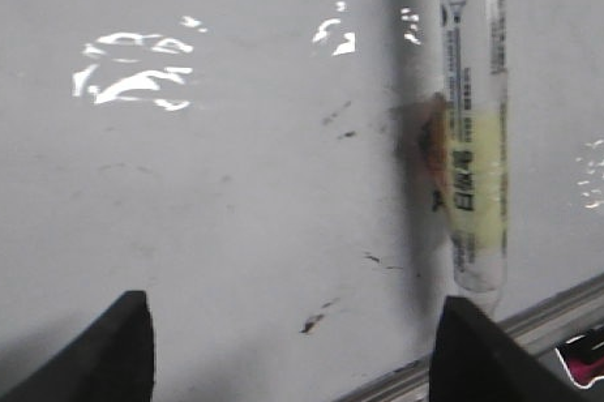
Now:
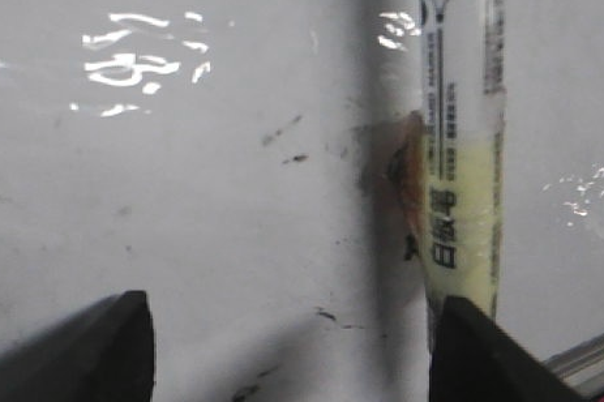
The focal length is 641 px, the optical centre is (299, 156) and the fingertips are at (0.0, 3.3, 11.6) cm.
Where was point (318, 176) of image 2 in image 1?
[364, 148]
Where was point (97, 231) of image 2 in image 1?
[208, 194]
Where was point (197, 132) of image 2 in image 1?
[276, 118]
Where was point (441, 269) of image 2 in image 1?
[462, 212]
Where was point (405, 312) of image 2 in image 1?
[434, 255]
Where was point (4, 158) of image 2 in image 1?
[147, 142]
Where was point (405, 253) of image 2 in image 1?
[432, 206]
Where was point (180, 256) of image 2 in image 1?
[265, 212]
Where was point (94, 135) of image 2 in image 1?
[205, 123]
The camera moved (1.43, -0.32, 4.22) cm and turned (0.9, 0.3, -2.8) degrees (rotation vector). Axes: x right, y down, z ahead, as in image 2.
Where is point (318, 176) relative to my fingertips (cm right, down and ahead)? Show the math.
Same point in image 1: (364, 148)
Lens distortion: small
Without the rotation = (364, 148) rotated by (-0.9, -0.3, 2.8) degrees = (361, 161)
Shift in x = 361 − 318 = 43 px
Pixels from centre = 361 − 299 = 62 px
Depth = (focal length × move right − pixels from centre × move ahead) / shift = (641 × 1.43 − 62 × 4.22) / 43 = (916.63 − 261.64) / 43 = 654.99 / 43 = 15.2 cm
Right of the camera = (x − centre x) × depth / focal length = (318 − 299) × 15.2 / 641 = 0.5 cm
Down from the camera = (y − centre y) × depth / focal length = (176 − 156) × 15.2 / 641 = 0.5 cm
Offset = (right, down, depth) − fingertips = (0.5, 0.5, 15.2) − (0.0, 3.3, 11.6) = (0.5, -2.8, 3.6) cm
Between the fingers? no
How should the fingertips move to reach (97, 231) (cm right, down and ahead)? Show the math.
Same point in image 1: (208, 194)
Lens distortion: small
Without the rotation = (208, 194) rotated by (-0.9, -0.3, 2.8) degrees = (202, 200)
Shift in x = 202 − 97 = 105 px
Pixels from centre = 202 − 299 = -97 px
Depth = (focal length × move right − pixels from centre × move ahead) / shift = (641 × 1.43 − (-97) × 4.22) / 105 = (916.63 − (-409.34)) / 105 = 1325.97 / 105 = 12.6 cm
Right of the camera = (x − centre x) × depth / focal length = (97 − 299) × 12.6 / 641 = -4.0 cm
Down from the camera = (y − centre y) × depth / focal length = (231 − 156) × 12.6 / 641 = 1.5 cm
Offset = (right, down, depth) − fingertips = (-4.0, 1.5, 12.6) − (0.0, 3.3, 11.6) = (-4.0, -1.8, 1.0) cm
Between the fingers? no
